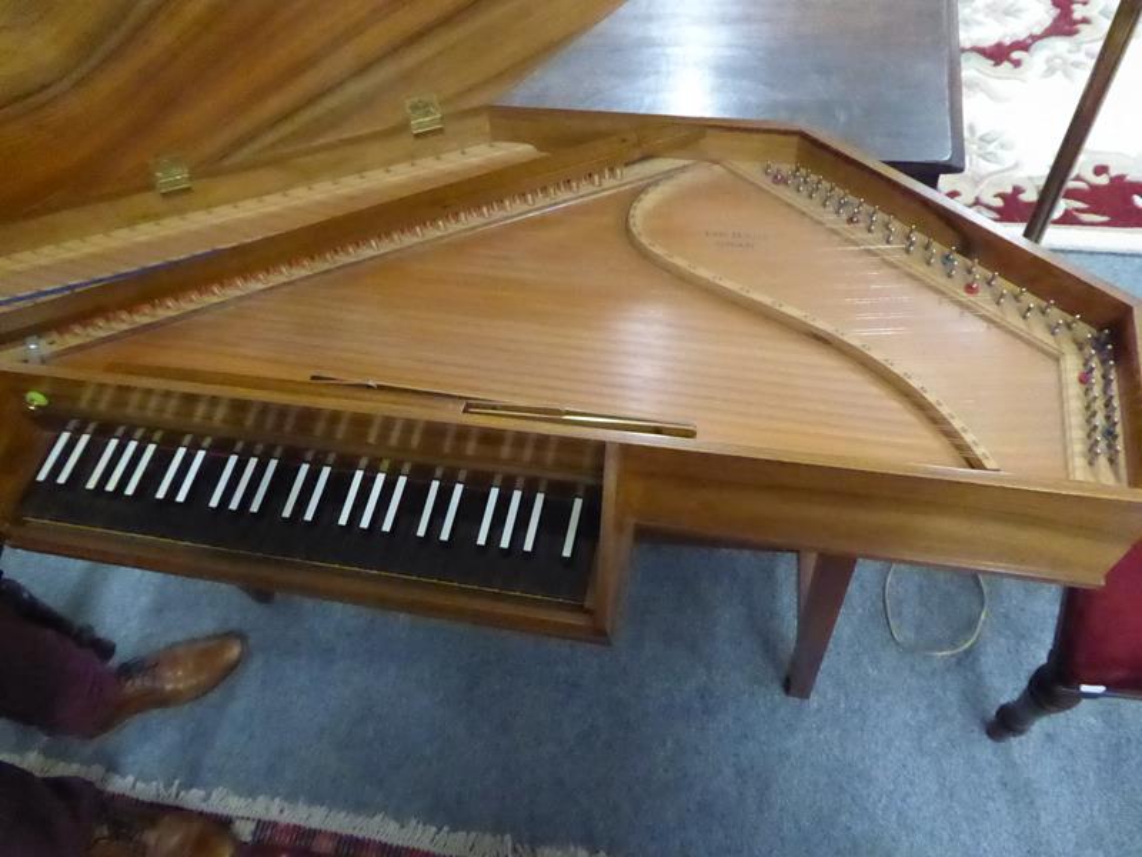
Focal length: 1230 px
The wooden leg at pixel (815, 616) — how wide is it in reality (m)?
0.06 meters
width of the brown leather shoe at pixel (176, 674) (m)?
0.10 meters
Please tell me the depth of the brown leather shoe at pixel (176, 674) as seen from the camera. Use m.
2.04 meters
